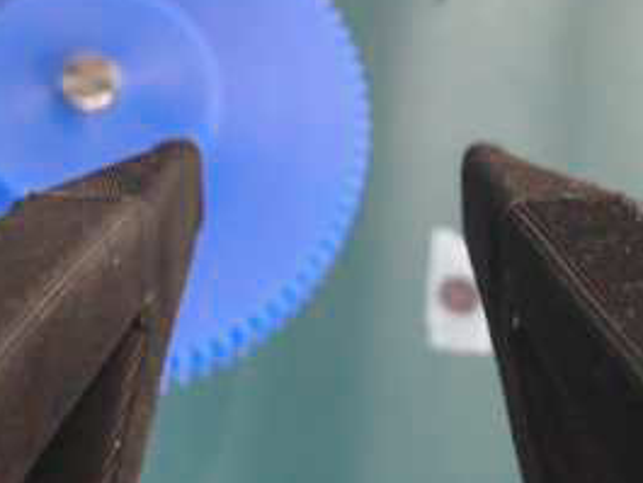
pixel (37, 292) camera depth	117 mm
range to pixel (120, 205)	138 mm
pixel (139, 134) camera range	331 mm
